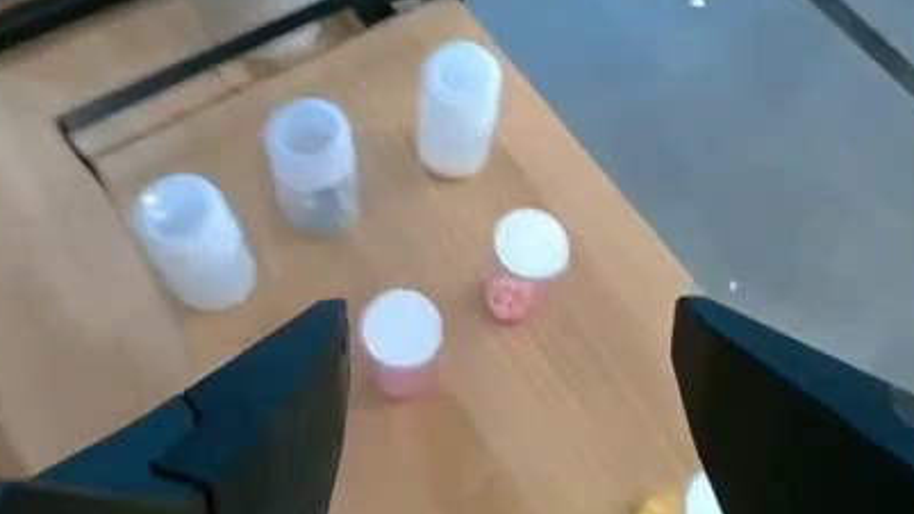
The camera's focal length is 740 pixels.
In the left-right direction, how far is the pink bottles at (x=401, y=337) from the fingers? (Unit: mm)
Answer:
28 mm to the left.
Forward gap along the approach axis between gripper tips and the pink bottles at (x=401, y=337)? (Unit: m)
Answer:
Estimated 0.116 m.
